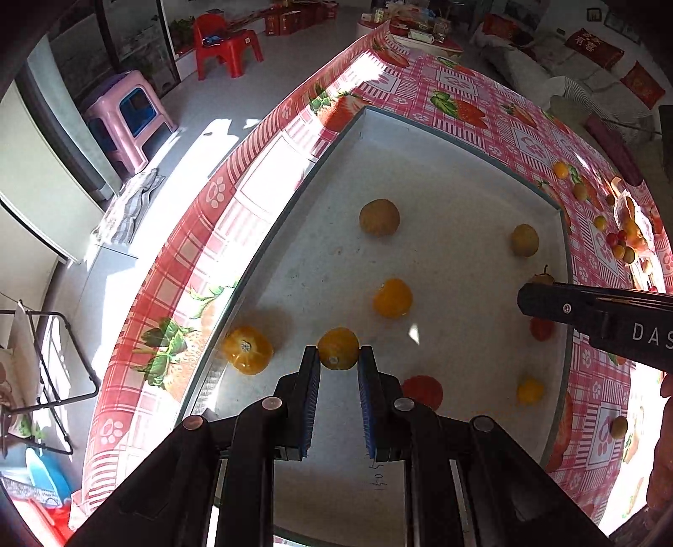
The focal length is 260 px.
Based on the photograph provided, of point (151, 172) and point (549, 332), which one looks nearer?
point (549, 332)

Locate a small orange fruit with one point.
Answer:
(337, 348)

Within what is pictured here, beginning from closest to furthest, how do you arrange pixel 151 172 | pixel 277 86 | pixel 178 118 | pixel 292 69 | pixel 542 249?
pixel 542 249 → pixel 151 172 → pixel 178 118 → pixel 277 86 → pixel 292 69

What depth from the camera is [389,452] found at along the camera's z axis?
62 mm

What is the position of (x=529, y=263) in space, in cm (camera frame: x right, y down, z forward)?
(16.2, -2.1, 17.8)

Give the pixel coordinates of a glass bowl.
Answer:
[632,214]

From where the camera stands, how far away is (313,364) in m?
0.10

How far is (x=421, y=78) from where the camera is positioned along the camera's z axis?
29.0cm

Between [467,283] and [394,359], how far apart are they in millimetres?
74

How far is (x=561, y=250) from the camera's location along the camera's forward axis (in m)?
0.16

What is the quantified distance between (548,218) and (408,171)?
14.8 cm

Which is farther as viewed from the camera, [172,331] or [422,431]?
[172,331]

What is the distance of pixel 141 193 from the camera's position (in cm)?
82.5

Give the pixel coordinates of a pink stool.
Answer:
[125, 113]

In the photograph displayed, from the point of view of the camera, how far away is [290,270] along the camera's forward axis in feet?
0.52

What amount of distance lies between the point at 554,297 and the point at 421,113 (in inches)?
9.96

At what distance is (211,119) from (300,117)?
1276 millimetres

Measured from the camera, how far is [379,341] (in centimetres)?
14.5

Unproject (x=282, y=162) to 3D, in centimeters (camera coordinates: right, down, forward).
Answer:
(-4.3, -9.3, 17.4)

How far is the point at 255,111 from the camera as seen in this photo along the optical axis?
3.449ft

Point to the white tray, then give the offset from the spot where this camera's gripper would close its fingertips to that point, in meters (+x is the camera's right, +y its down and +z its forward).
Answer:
(471, 177), offset (0.120, -0.135, 0.068)
